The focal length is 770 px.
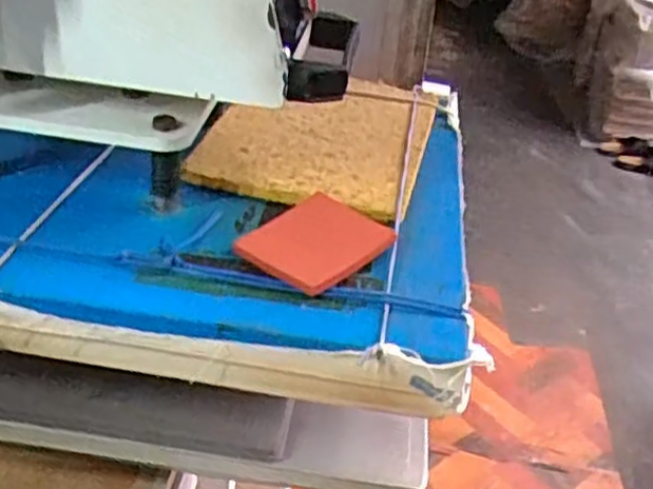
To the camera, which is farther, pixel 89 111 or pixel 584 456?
pixel 584 456

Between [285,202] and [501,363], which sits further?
[501,363]

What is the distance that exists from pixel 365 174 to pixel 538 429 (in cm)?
147.2

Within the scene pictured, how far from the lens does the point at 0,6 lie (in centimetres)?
49.4

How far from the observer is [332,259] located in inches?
20.59

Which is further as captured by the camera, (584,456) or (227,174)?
(584,456)

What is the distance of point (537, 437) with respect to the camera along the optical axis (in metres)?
1.897

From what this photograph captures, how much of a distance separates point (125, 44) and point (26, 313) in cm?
18.8

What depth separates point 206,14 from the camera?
0.492 meters

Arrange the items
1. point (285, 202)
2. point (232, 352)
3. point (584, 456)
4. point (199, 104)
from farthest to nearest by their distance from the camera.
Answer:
1. point (584, 456)
2. point (285, 202)
3. point (199, 104)
4. point (232, 352)

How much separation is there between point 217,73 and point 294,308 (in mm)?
165

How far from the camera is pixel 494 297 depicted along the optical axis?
2.430m

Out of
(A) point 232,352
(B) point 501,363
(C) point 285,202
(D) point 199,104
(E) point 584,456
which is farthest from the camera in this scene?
(B) point 501,363

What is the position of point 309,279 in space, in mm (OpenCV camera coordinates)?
(-11, 23, 507)

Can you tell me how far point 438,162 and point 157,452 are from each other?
341 millimetres

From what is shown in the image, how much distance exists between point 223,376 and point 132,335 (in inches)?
2.52

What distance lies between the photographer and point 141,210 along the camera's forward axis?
0.572 meters

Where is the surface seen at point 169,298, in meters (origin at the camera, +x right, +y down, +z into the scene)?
(-0.101, 0.035, 0.493)

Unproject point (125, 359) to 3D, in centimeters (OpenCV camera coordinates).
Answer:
(-13.1, 7.5, 50.0)

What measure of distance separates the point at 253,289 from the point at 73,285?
116 mm

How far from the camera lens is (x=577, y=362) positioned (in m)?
2.187

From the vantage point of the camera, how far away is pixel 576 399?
2.035m

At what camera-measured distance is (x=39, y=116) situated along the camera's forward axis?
549 mm
